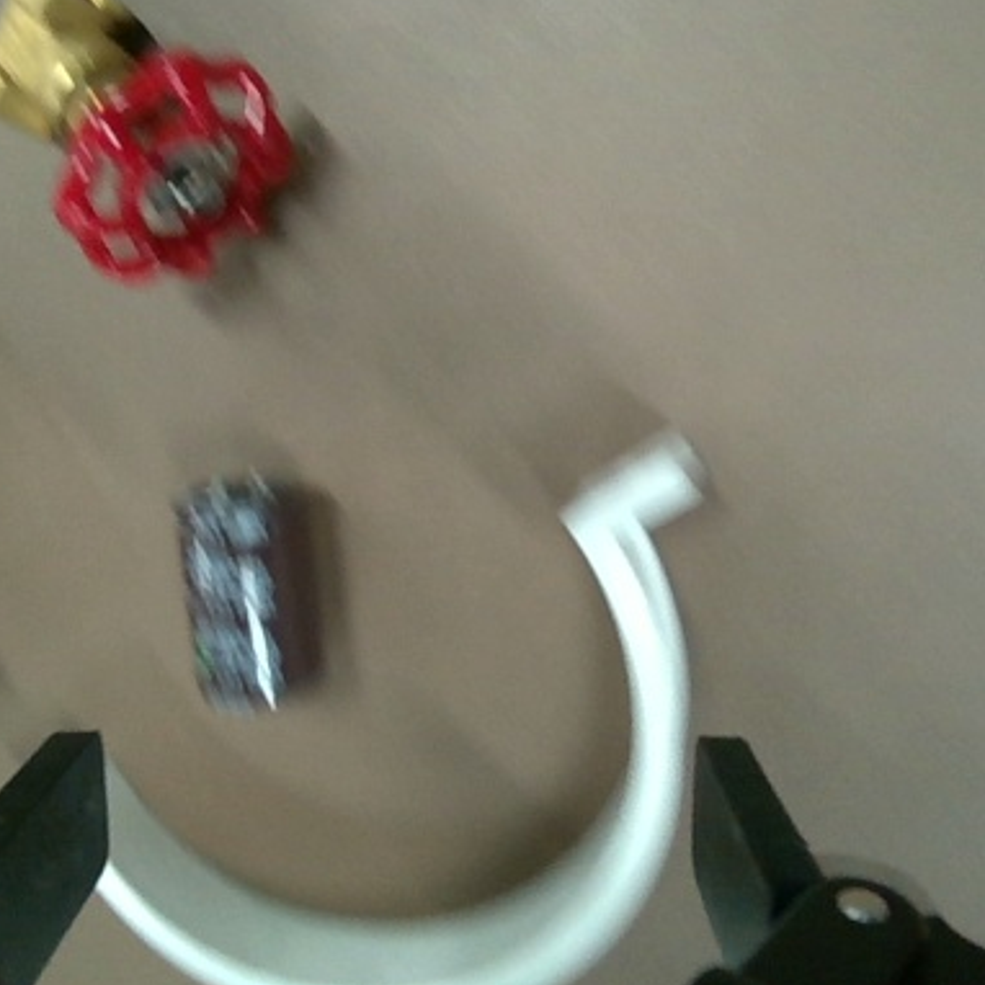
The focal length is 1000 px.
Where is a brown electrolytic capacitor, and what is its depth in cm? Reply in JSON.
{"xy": [243, 524], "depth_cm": 21.9}
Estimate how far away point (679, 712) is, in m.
0.207
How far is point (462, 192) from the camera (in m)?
0.217
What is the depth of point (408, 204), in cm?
22.1
